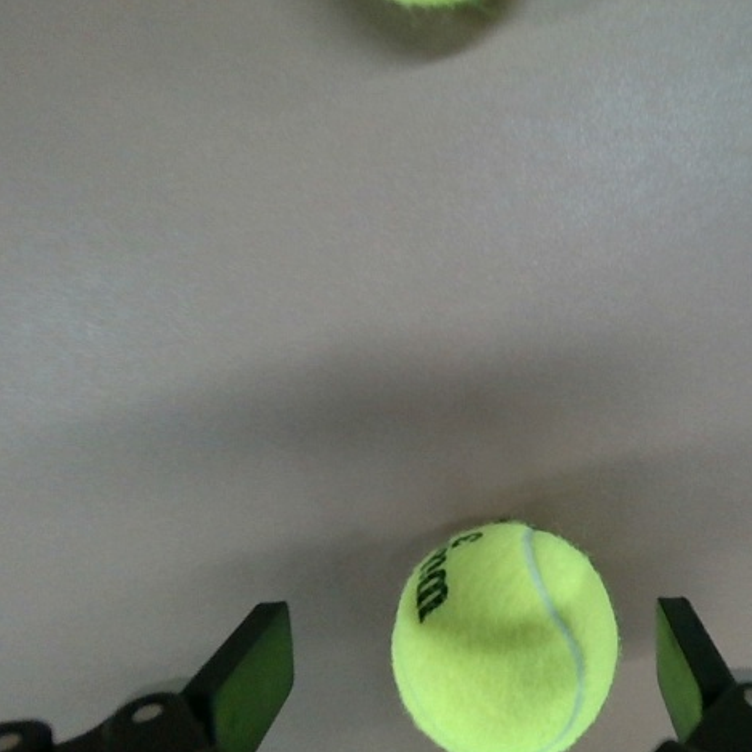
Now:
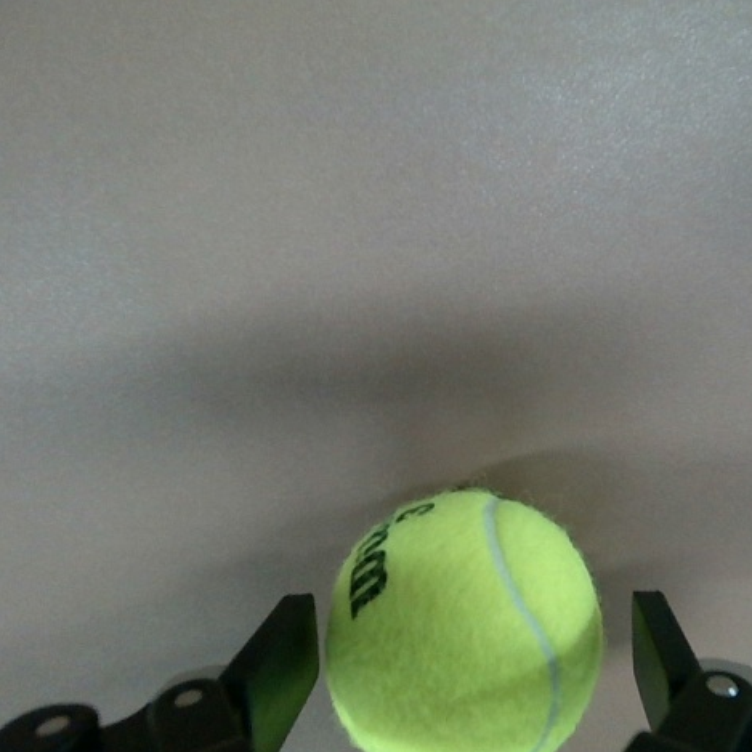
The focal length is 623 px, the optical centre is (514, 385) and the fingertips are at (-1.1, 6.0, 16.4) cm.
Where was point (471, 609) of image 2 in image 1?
[515, 615]
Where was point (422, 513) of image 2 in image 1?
[473, 540]
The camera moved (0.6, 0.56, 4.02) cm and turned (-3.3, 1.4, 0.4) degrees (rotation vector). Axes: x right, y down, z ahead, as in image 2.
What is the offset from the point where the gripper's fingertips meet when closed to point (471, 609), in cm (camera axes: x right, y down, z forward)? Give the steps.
Same point in image 1: (515, 615)
Lens distortion: small
With the camera's turn undone = (515, 615) rotated by (3.3, -1.4, -0.4) degrees = (501, 575)
Shift in y = 575 - 609 = -34 px
Pixels from centre = 575 - 385 = 190 px
Depth = (focal length * move down - pixels from centre * move ahead) / shift = (623 * 0.56 - 190 * 4.02) / (-34) = (348.88 - 763.8) / (-34) = -414.92 / (-34) = 12.2 cm
Right of the camera = (x - centre x) * depth / focal length = (471 - 514) * 12.2 / 623 = -0.8 cm
Down from the camera = (y - centre y) * depth / focal length = (609 - 385) * 12.2 / 623 = 4.4 cm
From the fingertips = (right, down, depth) - fingertips = (-0.8, 4.4, 12.2) - (-1.1, 6.0, 16.4) = (0.3, -1.6, -4.2) cm
Between the fingers? no
